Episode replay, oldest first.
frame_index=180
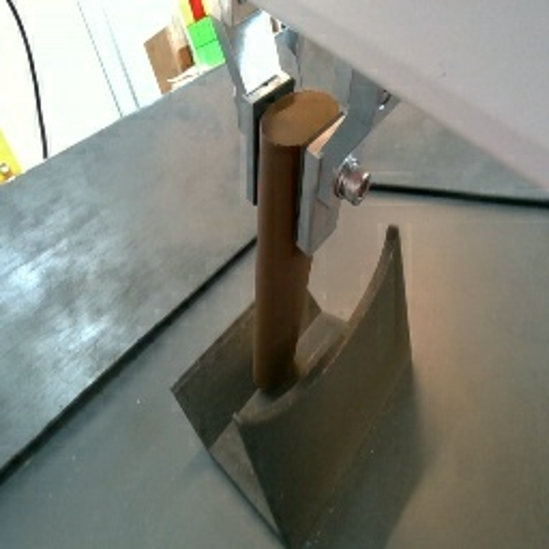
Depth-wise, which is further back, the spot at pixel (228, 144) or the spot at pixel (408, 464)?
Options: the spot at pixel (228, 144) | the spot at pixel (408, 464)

the spot at pixel (228, 144)

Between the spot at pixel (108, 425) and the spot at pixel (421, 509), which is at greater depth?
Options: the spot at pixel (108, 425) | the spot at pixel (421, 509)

the spot at pixel (108, 425)

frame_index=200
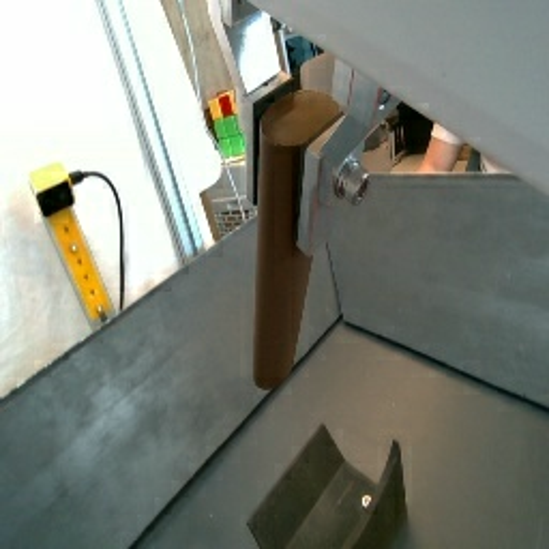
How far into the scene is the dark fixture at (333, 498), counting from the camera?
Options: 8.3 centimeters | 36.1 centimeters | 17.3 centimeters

36.1 centimeters

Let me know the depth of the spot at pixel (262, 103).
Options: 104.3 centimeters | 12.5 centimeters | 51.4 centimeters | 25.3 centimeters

12.5 centimeters

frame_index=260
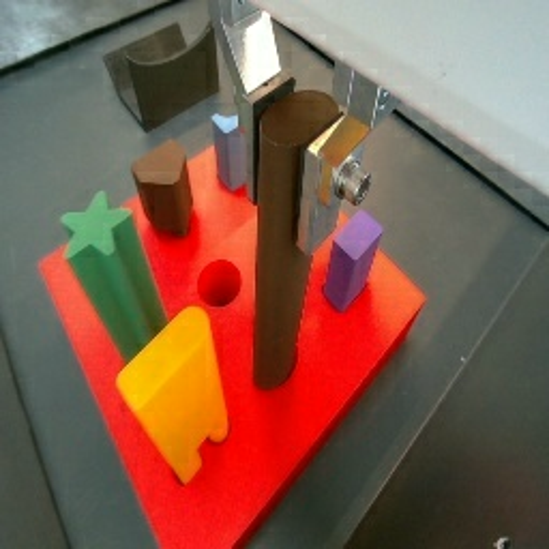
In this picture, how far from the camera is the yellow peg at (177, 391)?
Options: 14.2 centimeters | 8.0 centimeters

14.2 centimeters

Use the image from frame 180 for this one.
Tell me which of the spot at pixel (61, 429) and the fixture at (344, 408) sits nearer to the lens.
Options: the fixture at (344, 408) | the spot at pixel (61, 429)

the fixture at (344, 408)

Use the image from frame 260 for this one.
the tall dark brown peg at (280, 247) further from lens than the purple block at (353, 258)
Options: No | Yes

No

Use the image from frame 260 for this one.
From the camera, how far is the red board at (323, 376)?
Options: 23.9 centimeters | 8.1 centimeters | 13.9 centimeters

23.9 centimeters

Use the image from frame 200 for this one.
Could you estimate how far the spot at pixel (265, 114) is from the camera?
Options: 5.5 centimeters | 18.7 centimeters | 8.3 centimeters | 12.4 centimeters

12.4 centimeters

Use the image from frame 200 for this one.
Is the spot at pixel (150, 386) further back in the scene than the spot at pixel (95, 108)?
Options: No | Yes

No

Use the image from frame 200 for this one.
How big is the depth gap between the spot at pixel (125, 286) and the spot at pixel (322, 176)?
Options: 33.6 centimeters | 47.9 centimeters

47.9 centimeters

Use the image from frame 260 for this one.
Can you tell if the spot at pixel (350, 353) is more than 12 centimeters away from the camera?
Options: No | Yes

Yes

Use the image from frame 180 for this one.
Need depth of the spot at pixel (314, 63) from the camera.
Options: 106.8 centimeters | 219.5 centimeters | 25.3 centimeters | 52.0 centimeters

52.0 centimeters

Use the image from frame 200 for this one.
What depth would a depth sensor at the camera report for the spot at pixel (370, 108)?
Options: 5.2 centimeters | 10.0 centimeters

10.0 centimeters

